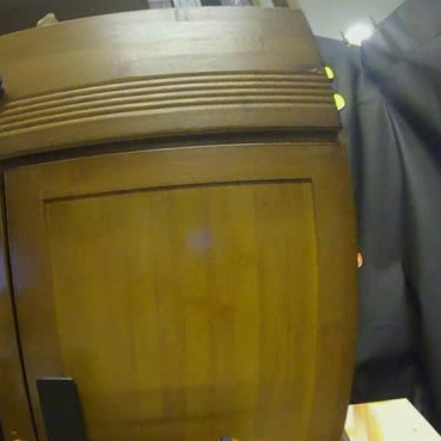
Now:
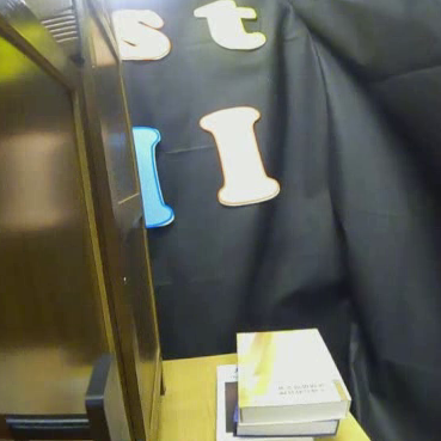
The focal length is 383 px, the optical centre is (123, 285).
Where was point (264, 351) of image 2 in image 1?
[368, 423]
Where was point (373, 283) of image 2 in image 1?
out of view
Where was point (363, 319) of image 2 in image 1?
[430, 384]
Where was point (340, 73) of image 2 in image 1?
[415, 142]
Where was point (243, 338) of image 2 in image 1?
[349, 411]
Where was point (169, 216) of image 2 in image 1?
hidden
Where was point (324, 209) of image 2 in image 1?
[396, 280]
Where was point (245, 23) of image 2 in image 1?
hidden
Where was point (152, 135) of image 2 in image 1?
hidden
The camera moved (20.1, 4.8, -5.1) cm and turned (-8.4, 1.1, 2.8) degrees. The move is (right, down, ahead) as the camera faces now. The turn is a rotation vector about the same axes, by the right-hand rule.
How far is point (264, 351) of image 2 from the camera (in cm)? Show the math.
Match in image 1: (368, 423)
Lens distortion: too large to triangulate
Depth ≈ 66.7 cm
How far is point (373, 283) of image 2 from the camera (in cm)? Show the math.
Match in image 1: out of view, so can't triangulate
Depth ≈ 81.3 cm
